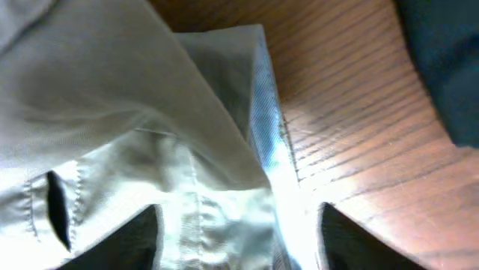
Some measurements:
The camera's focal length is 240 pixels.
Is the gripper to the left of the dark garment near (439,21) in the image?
Yes.

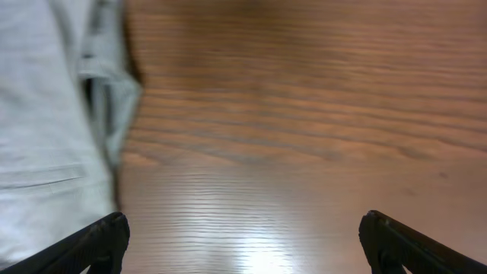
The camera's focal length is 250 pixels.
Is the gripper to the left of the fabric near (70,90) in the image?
No.

